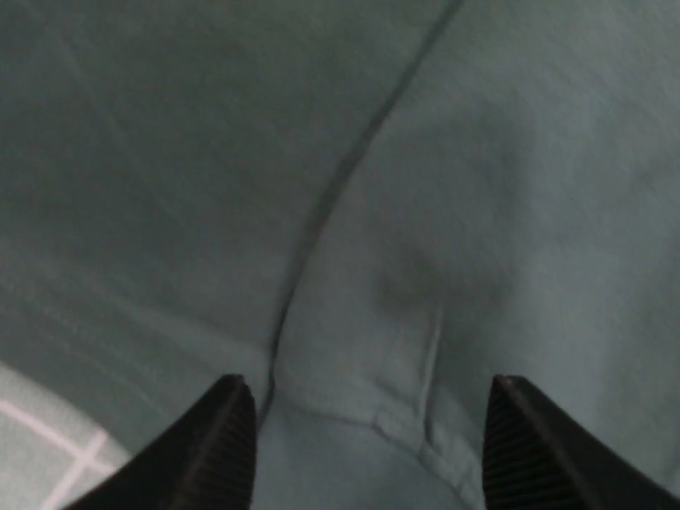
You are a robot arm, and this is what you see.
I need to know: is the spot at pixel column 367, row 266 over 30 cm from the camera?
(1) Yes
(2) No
(2) No
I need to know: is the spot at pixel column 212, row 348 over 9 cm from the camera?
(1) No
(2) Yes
(2) Yes
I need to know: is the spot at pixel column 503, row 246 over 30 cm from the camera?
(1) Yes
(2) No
(2) No
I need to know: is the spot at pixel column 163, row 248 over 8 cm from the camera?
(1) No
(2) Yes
(2) Yes
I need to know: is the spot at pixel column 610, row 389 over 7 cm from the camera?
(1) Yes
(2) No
(1) Yes
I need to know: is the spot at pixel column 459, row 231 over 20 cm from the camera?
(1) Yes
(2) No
(2) No
